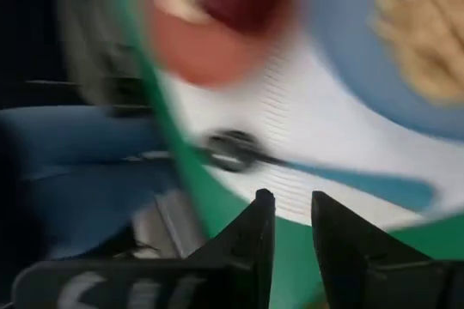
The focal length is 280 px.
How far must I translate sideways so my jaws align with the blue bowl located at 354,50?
About 2.0 inches to the right.
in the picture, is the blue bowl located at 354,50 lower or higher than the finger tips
In the picture, the blue bowl located at 354,50 appears higher than the finger tips.
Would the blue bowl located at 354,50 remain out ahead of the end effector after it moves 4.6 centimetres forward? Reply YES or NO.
YES
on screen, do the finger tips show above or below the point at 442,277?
The finger tips appear above the point at 442,277 in the shot.
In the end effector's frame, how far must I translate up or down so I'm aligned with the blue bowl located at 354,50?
You'd move 2.3 inches up.
